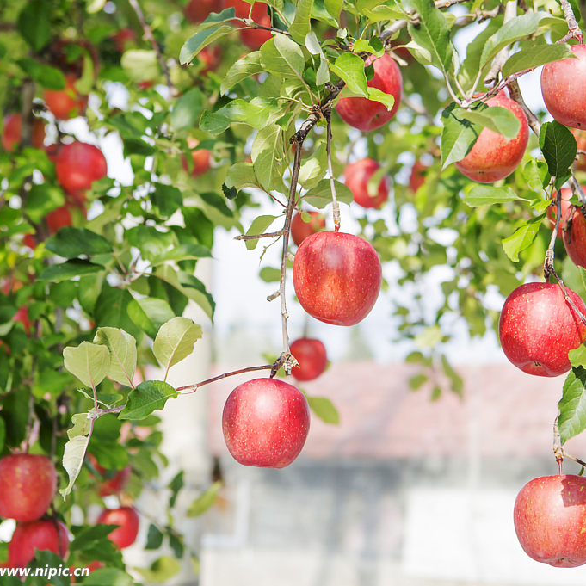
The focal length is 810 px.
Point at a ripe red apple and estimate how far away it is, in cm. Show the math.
Position in the image: (337, 278)
Endpoints: (318, 231), (355, 323)
Size in the image = √((355 − 318)² + (323 − 231)²) = 99 px
Actual size ≈ 9.0 cm
Depth = focal length × actual size ÷ size in the image = 810 × 9.0 ÷ 99 = 73.6 cm
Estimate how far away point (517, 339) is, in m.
0.733
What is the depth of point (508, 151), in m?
0.779
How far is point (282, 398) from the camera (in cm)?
72.4
